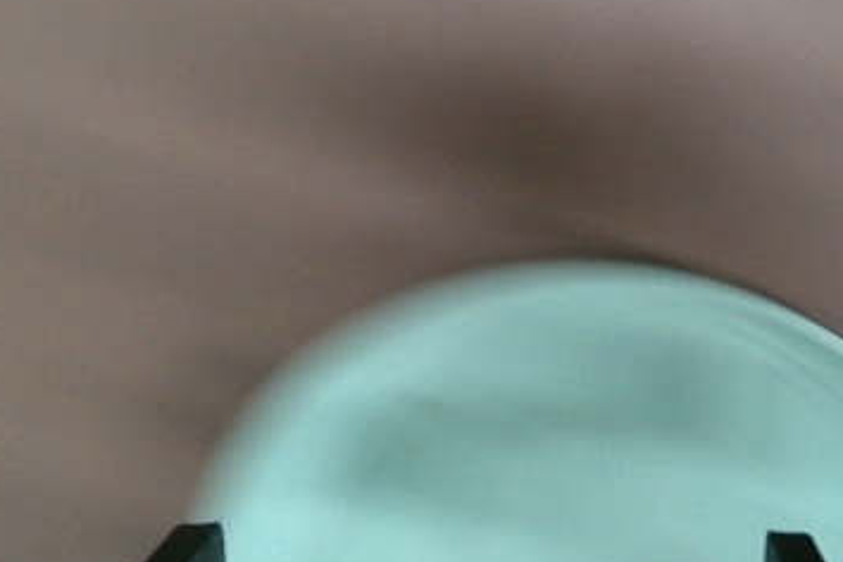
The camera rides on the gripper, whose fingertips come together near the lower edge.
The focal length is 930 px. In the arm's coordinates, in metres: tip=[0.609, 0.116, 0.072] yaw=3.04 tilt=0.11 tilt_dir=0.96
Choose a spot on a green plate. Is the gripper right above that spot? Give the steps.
Green plate: pixel (510, 427)
Going straight down, the gripper lands at: (532, 395)
Gap right in the picture ≈ -0.005 m
Gap up in the picture ≈ -0.010 m
Picture right, in the arm's axes = (cos(yaw), sin(yaw)) = (cos(3.04), sin(3.04)) = (-0.995, 0.101)
Picture up, in the arm's axes = (-sin(yaw), cos(yaw)) = (-0.101, -0.995)
Move = gap right · picture right + gap up · picture up = -0.005 · (-0.995, 0.101) + (-0.010) · (-0.101, -0.995) = (0.006, 0.009) m
Target = tip + move = (0.609, 0.116) + (0.006, 0.009) = (0.615, 0.125) m
Length of the move = √(0.006² + 0.009²) = 0.011 m
Lined up (within 0.02 m)? 0.011 < 0.02, so yes
